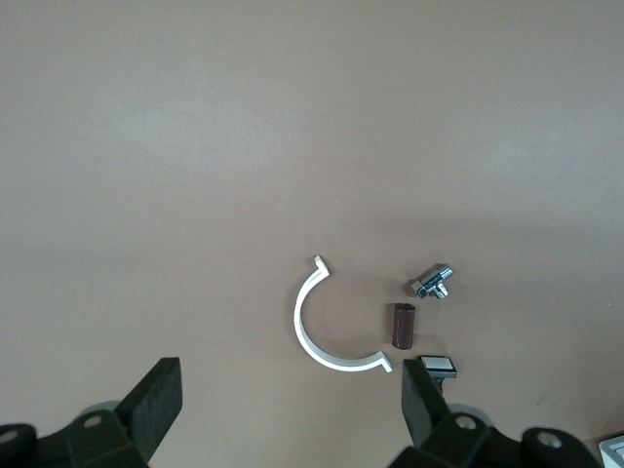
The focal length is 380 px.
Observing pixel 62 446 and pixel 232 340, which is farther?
pixel 232 340

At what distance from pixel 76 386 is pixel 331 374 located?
40.7cm

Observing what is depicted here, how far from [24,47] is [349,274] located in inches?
21.41

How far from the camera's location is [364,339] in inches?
22.38

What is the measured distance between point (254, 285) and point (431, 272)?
0.847 ft

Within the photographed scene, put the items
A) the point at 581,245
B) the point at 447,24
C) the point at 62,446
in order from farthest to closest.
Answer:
1. the point at 581,245
2. the point at 447,24
3. the point at 62,446

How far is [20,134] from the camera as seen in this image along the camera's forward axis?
0.530 m

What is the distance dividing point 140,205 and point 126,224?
0.037m

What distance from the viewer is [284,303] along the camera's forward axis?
22.13 inches

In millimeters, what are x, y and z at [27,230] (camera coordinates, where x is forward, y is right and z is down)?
(554, -425, -11)

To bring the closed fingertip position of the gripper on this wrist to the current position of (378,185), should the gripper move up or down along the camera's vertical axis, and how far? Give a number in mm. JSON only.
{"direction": "up", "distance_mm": 135}

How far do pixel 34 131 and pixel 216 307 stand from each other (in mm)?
358

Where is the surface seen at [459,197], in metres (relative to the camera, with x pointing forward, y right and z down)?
(0.528, 0.202, -0.057)

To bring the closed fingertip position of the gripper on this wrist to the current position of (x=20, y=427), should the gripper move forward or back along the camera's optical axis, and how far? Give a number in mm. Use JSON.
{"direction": "back", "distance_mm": 63}

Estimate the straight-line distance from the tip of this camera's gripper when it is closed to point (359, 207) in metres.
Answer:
0.392

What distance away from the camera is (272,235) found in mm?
545

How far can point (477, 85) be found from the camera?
1.645ft

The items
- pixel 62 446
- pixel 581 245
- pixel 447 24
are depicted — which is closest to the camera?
pixel 62 446

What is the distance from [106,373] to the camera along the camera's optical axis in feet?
1.936

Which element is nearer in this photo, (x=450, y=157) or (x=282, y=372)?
(x=450, y=157)

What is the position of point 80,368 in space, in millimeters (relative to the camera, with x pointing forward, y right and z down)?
(590, -370, 205)

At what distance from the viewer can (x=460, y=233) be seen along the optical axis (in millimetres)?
536

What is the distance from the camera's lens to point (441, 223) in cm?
53.5

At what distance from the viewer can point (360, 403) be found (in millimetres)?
587

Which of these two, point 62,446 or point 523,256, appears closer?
point 62,446

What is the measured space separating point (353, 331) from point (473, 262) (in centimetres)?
20.1

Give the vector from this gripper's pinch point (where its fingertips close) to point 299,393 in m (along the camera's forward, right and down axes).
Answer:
(0.422, -0.014, 0.179)
